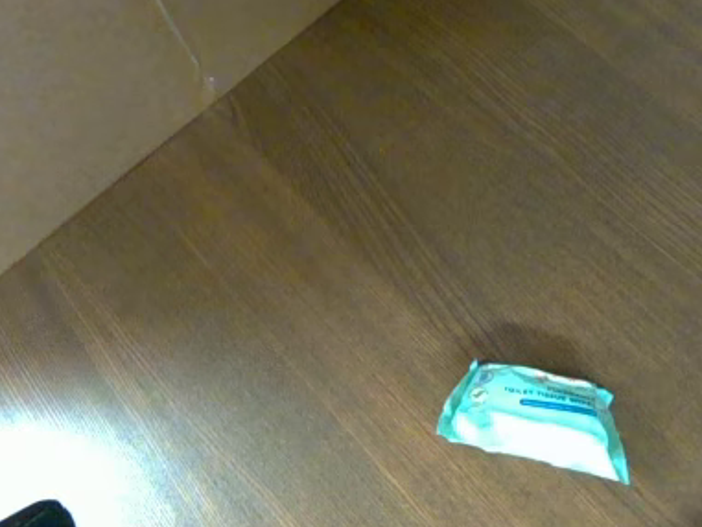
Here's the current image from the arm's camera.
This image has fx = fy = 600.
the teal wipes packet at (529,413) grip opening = 5.7 centimeters
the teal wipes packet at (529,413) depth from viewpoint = 38.8 centimeters
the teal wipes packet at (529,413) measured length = 11.1 centimeters
